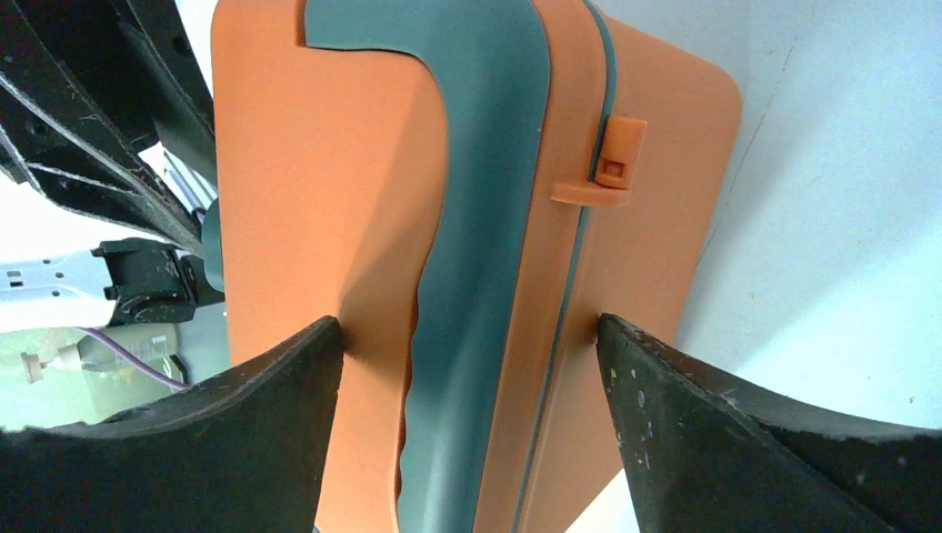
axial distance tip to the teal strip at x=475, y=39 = 0.013 metres
